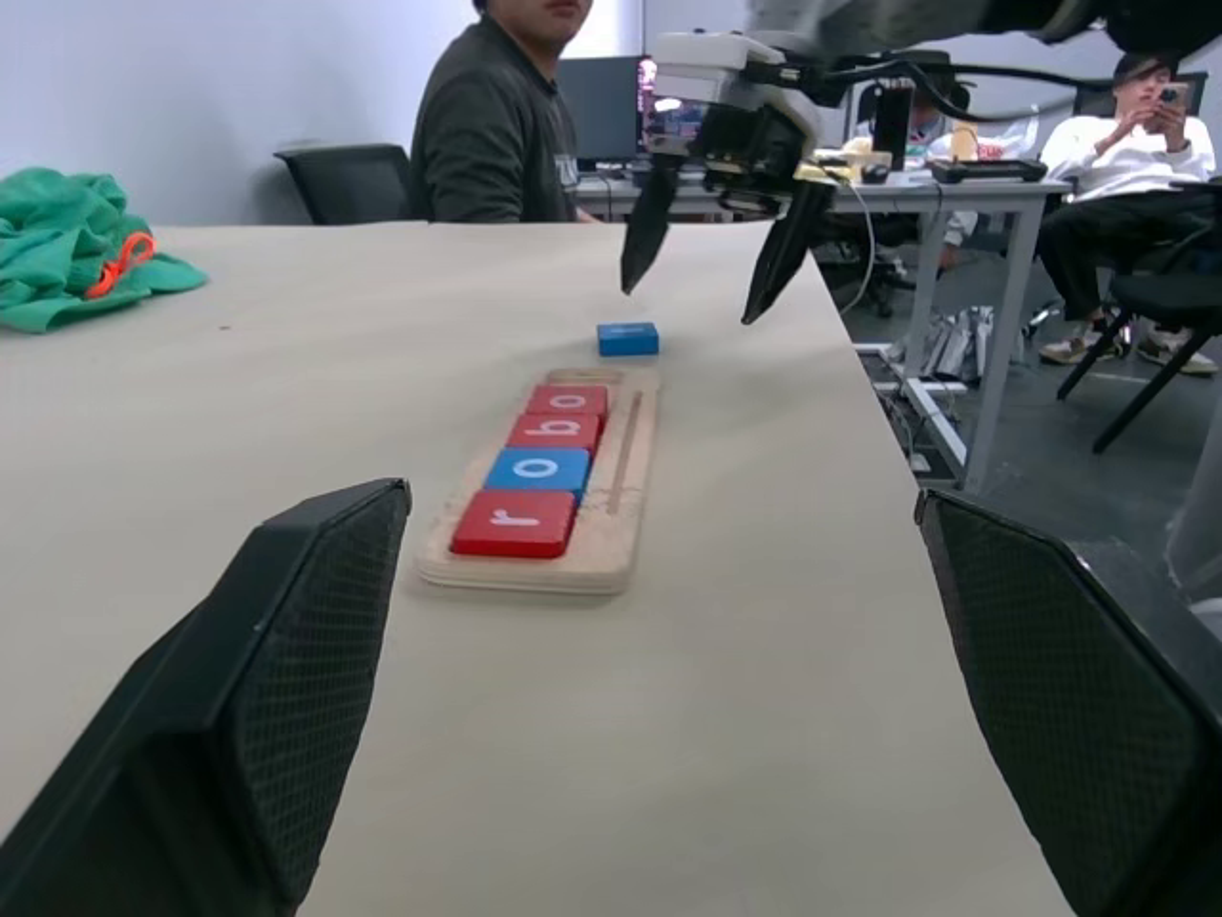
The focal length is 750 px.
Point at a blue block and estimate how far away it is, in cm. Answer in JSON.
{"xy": [617, 339], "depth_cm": 36.1}
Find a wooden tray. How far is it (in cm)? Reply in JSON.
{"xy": [596, 564], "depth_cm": 19.6}
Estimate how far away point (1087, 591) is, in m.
0.067
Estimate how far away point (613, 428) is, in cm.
27.9
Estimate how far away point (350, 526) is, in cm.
8.0
